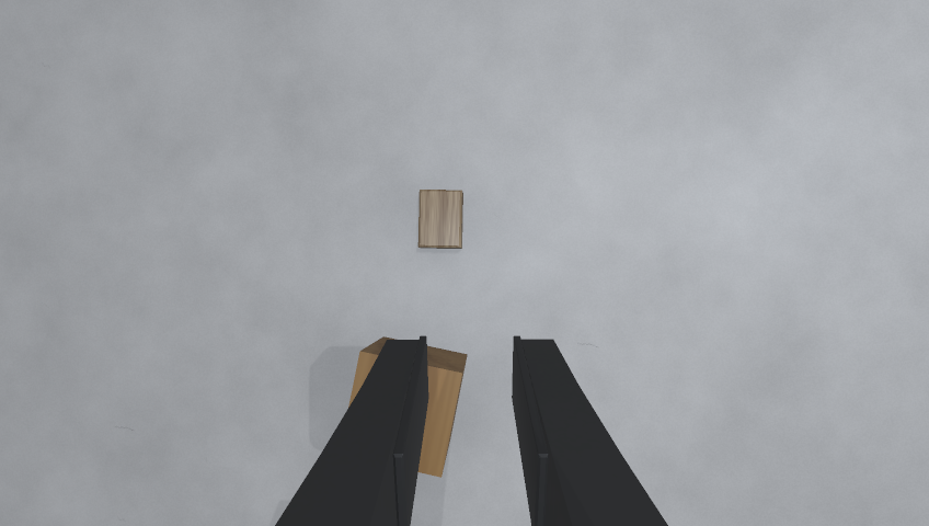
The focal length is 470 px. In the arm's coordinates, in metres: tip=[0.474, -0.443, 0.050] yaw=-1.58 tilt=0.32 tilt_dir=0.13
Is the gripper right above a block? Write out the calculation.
Block: at (440, 218)
Where the gripper would land: (481, 311)
Offset right in the picture ~ -0.018 m
Offset up in the picture ~ 0.044 m
Picture right, in the arm's axes = (cos(yaw), sin(yaw)) = (cos(-1.58), sin(-1.58)) = (-0.009, -1.000)
Picture up, in the arm's axes = (-sin(yaw), cos(yaw)) = (1.000, -0.009)
Move = offset right * picture right + offset up * picture up = -0.018 * (-0.009, -1.000) + 0.044 * (1.000, -0.009) = (0.044, 0.018) m
Goal = tip + move = (0.474, -0.443) + (0.044, 0.018) = (0.518, -0.425) m
Length of the move = sqrt(0.044**2 + 0.018**2) = 0.048 m
Lined up (within 0.02 m)? 0.048 >= 0.02, so no
